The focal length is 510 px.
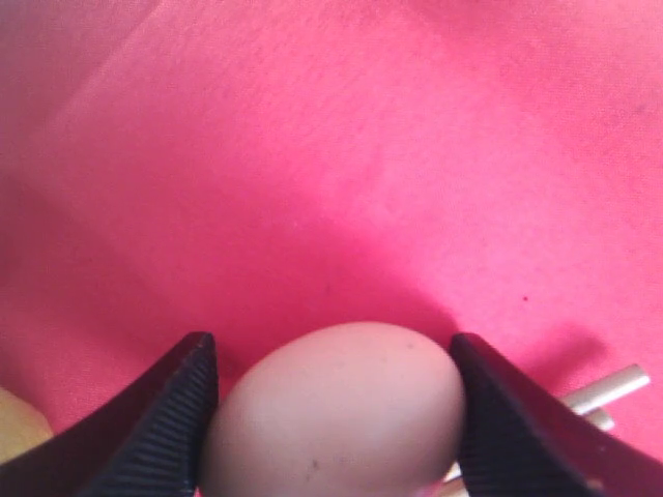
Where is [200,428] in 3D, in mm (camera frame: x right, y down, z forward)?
(-26, 41, 105)

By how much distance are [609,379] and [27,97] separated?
15.5cm

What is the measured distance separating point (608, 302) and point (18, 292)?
0.146 m

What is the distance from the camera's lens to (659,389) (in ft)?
0.390

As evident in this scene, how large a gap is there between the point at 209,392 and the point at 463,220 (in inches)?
2.76

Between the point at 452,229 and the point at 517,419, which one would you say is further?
the point at 452,229

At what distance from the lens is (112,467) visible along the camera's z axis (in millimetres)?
66

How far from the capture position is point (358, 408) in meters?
0.090

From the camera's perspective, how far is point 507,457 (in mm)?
86

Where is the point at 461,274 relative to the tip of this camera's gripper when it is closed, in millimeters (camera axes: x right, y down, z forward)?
(30, -22, 3)

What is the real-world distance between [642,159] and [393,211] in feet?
0.190

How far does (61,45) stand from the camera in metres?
0.131

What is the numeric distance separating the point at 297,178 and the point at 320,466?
66 millimetres

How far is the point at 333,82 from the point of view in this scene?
0.125 m

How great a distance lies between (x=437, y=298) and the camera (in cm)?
12.4

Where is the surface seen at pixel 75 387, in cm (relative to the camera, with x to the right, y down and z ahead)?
(-6.6, 4.1, 13.3)

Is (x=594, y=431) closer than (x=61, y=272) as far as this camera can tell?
Yes

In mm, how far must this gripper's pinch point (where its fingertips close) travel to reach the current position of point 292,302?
20

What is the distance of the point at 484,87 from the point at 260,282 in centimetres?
7.2

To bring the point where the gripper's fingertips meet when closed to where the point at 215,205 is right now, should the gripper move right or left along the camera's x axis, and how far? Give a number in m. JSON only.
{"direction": "left", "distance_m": 0.030}

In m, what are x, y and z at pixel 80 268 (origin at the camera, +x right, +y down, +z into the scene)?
(-0.064, 0.010, 0.132)

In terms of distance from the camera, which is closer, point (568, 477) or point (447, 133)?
point (568, 477)

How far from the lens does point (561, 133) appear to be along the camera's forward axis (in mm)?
120

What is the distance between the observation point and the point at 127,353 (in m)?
0.132
